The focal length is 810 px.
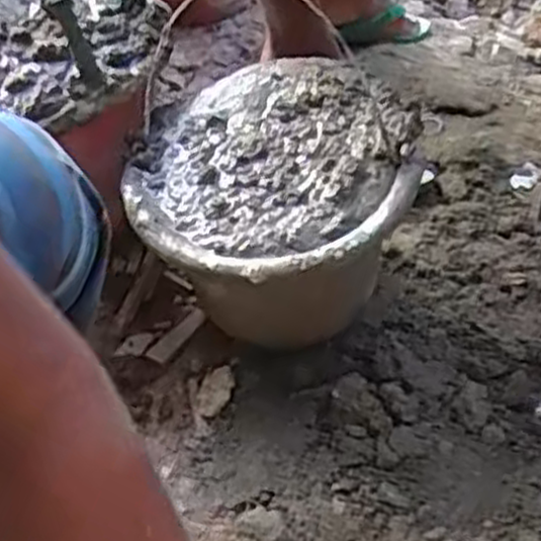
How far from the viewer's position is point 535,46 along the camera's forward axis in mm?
1135

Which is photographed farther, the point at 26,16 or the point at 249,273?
the point at 26,16

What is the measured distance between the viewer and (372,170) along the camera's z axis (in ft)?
2.079

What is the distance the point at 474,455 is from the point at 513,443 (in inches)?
1.36

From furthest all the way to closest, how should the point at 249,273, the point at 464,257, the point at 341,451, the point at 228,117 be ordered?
the point at 464,257, the point at 228,117, the point at 341,451, the point at 249,273

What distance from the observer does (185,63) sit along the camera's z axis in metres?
1.141

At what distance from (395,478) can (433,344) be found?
12.7cm

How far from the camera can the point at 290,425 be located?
657mm

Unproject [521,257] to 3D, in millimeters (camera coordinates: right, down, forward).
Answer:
(239, -12, 771)

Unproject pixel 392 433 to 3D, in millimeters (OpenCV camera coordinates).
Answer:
(98, 130, 642)

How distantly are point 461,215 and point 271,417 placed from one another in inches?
12.04

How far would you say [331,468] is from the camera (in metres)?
0.623

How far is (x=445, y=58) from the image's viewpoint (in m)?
1.126

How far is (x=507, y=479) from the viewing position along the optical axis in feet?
2.019

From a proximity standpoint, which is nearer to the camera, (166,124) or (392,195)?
(392,195)

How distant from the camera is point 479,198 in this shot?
2.779 feet

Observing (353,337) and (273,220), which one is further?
(353,337)

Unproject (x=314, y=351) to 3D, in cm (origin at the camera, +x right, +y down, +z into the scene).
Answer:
(3.9, 7.2, 71.0)

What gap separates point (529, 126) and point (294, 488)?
22.89 inches

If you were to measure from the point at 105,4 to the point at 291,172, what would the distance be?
0.777 ft

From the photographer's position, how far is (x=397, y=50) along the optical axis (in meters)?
1.098

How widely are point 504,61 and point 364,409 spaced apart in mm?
652

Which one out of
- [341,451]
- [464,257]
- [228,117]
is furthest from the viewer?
[464,257]
